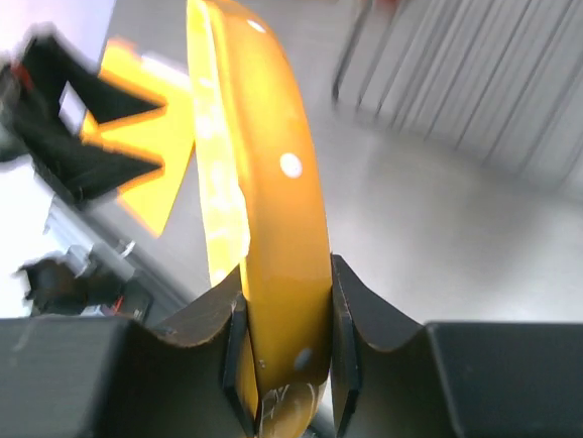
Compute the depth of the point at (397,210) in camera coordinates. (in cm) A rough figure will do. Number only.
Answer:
41
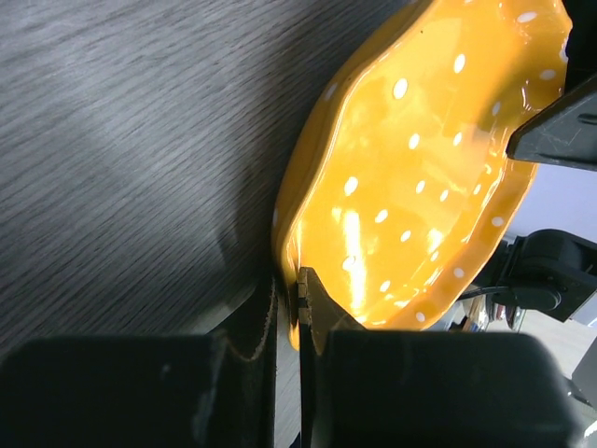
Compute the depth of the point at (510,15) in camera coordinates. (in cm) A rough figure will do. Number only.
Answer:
17
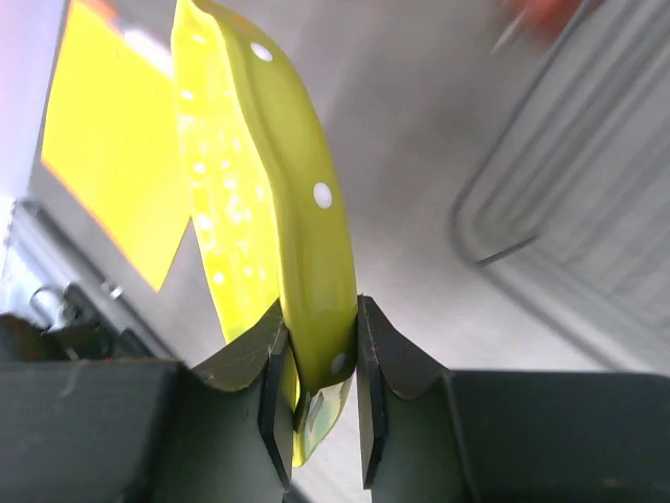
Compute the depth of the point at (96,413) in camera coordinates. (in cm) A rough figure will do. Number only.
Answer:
3
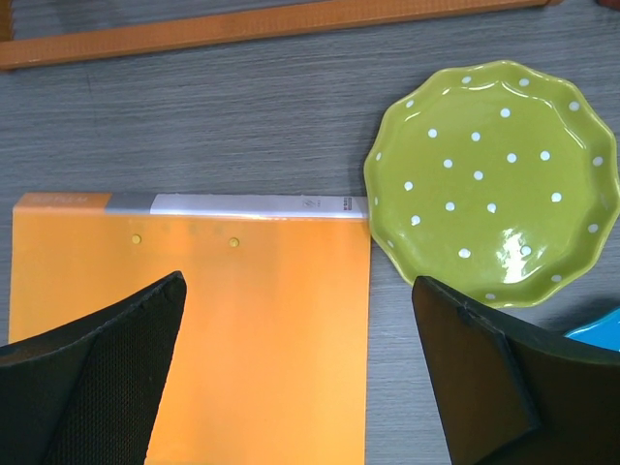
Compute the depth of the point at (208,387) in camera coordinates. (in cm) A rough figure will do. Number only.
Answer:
33
